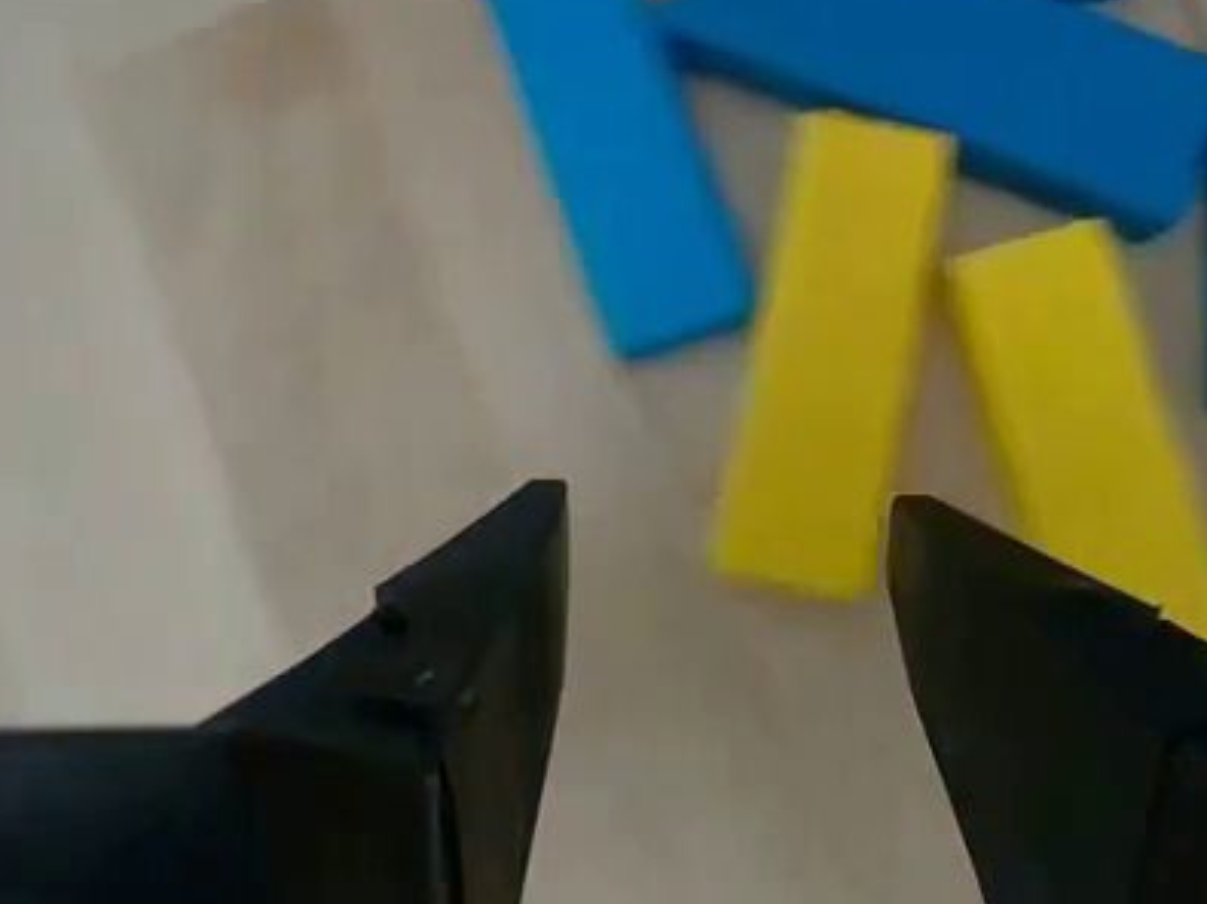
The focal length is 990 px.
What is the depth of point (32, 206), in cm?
17.7
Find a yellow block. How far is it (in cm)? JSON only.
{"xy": [832, 355], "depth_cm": 15.3}
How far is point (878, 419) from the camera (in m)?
0.151
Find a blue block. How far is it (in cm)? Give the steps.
Pixel: (612, 129)
Edge pixels: (544, 158), (684, 104)
Span in pixels = √((684 - 544)² + (158 - 104)²) = 150 px
True span ≈ 2.4 cm
Distance = focal length · true span / span in pixels = 990 · 2.4 / 150 = 15.8 cm
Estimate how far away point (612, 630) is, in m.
0.162
